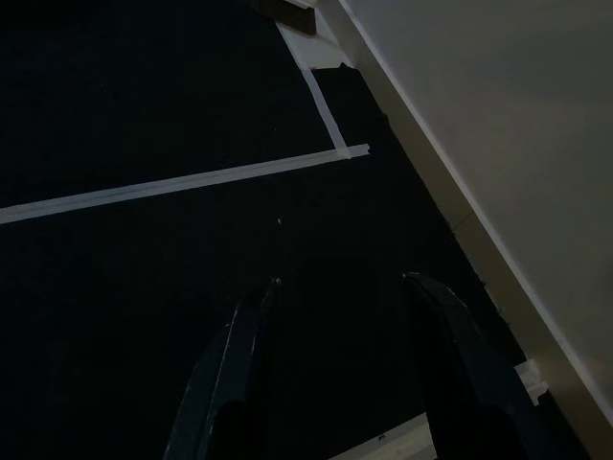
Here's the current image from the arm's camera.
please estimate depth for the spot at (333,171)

~1008 millimeters.

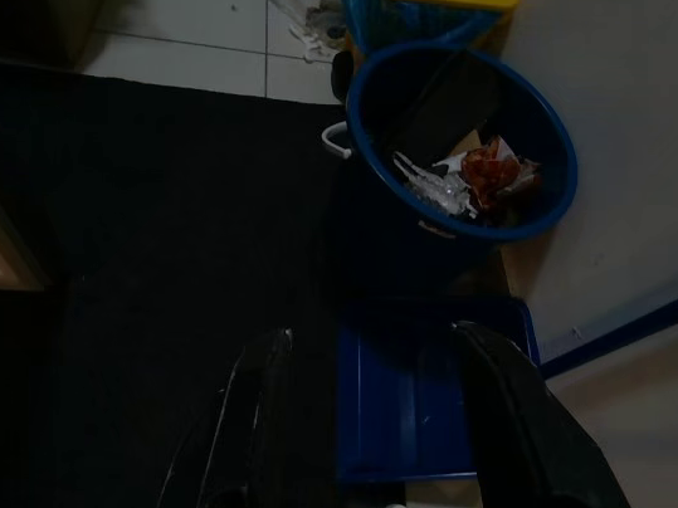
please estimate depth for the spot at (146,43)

~1039 millimeters.

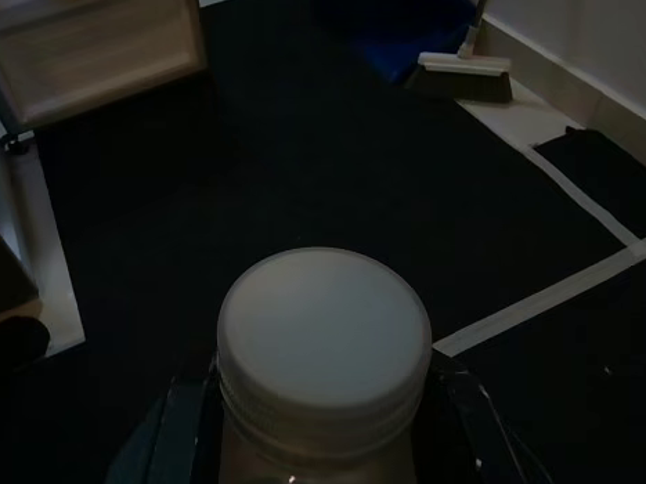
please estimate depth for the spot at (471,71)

~1416 millimeters.

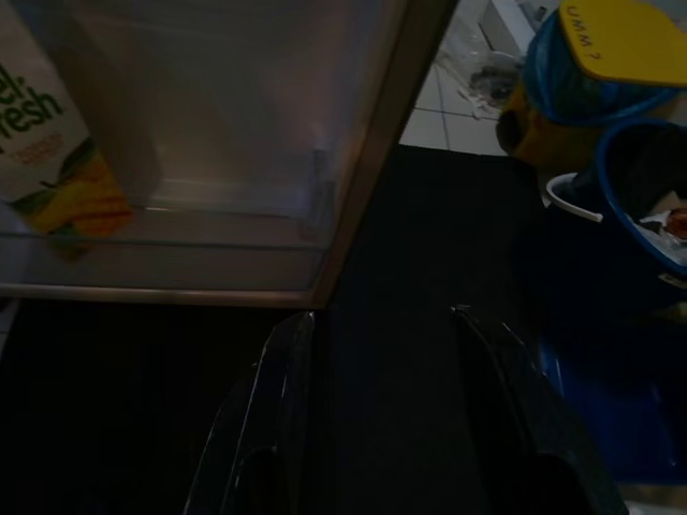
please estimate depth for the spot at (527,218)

~1029 millimeters.

